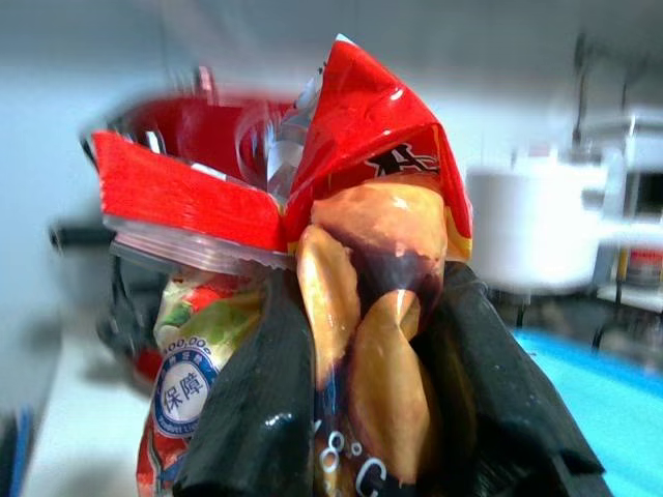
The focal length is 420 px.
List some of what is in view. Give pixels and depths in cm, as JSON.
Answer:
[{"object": "red snack bag", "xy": [363, 249], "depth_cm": 7.0}]

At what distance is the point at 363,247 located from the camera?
70mm

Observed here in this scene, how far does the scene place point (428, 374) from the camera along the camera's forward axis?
6.6cm

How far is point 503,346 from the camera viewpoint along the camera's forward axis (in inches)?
2.41

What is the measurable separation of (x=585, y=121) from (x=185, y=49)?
0.812 meters

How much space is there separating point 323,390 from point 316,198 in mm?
38

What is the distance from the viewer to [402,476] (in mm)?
58

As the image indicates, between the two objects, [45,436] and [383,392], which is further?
[45,436]

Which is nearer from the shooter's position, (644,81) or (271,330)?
(271,330)

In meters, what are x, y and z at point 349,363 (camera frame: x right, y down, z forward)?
(0.003, 0.018, 0.066)

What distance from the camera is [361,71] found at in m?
0.086

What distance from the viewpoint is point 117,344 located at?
0.360m

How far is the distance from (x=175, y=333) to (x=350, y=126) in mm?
64

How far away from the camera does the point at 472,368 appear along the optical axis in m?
0.059

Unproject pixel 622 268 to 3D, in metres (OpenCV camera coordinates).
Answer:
(0.522, 0.040, 0.754)

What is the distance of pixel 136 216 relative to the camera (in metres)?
0.078

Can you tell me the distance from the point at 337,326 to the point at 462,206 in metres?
0.033

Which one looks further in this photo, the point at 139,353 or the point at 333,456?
the point at 139,353
